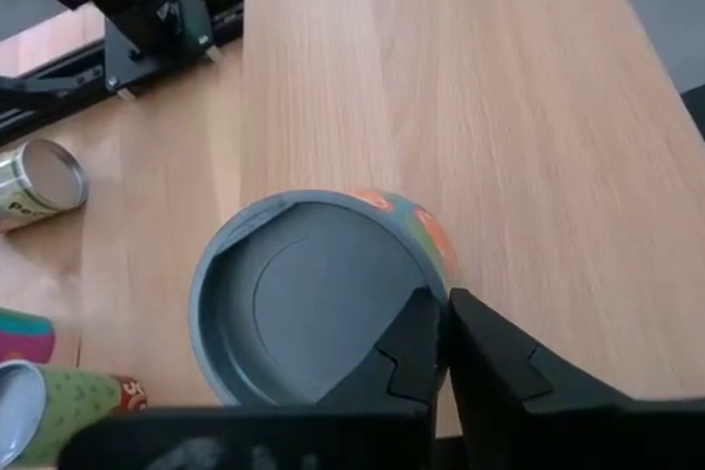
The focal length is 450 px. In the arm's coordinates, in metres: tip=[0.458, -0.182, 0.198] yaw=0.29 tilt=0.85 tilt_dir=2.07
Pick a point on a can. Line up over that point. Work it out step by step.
Can: pixel (22, 185)
Where the gripper would land: (467, 359)
Gap right in the image: about -0.376 m
Gap up in the image: about 0.179 m
Image right, in the arm's axes = (cos(yaw), sin(yaw)) = (cos(0.29), sin(0.29)) = (0.958, 0.286)
Image up, in the arm's axes = (-sin(yaw), cos(yaw)) = (-0.286, 0.958)
Move = gap right * image right + gap up * image up = -0.376 * (0.958, 0.286) + 0.179 * (-0.286, 0.958) = (-0.411, 0.064) m
New position = tip + move = (0.458, -0.182) + (-0.411, 0.064) = (0.047, -0.118) m
Distance to move = sqrt((-0.411)^2 + 0.064^2) = 0.416 m
Already lined up (within 0.02 m)? 0.416 >= 0.02, so no
